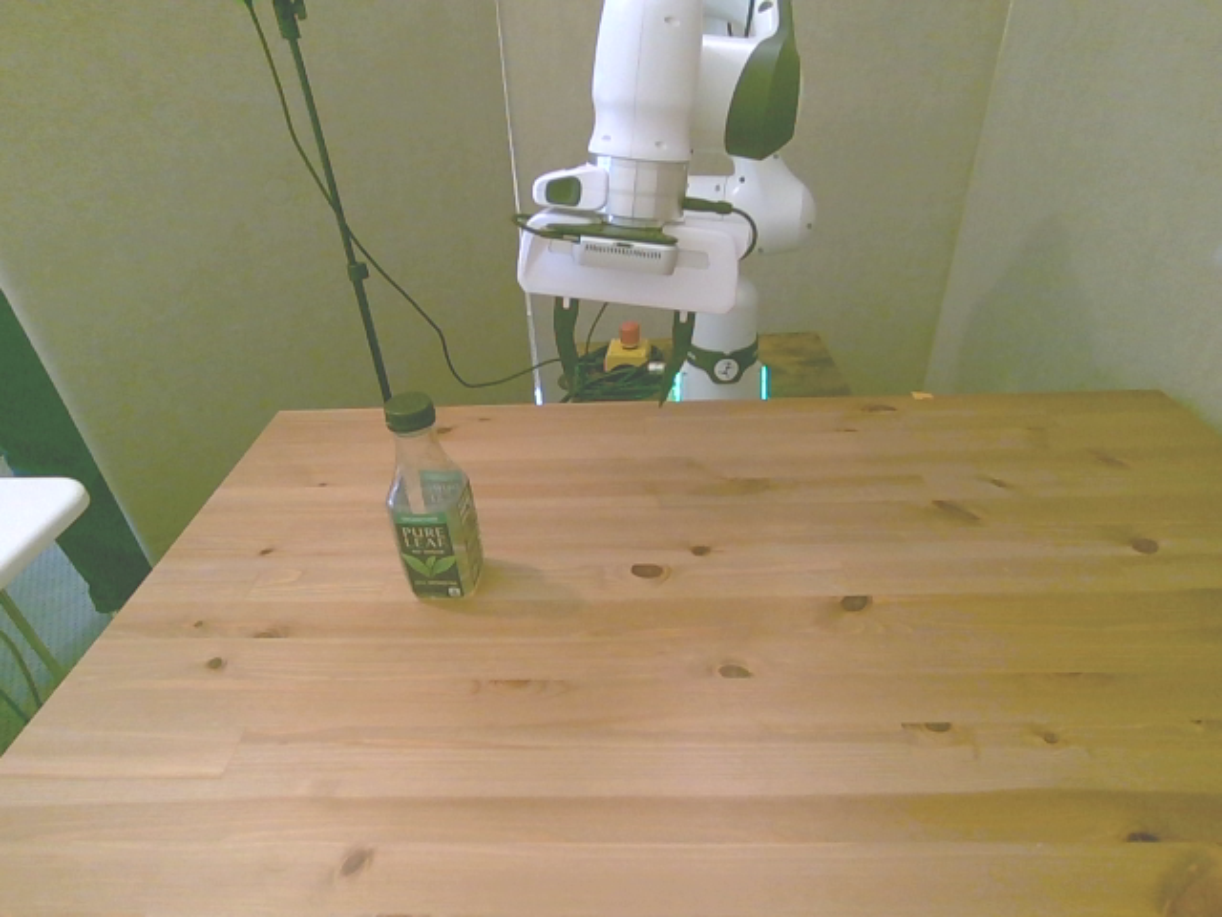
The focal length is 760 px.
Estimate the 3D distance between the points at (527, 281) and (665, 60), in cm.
21.5
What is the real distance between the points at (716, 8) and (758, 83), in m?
0.208
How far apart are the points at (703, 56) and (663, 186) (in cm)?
12.8
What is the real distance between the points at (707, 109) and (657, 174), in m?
0.095
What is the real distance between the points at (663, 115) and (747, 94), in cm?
9.6
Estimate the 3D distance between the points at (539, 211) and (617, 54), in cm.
13.7
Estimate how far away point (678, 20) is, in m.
0.568
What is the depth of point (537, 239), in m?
0.668
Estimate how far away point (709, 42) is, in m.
0.652
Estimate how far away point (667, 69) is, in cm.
57.8
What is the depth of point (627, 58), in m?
0.576
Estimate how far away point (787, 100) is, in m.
0.649
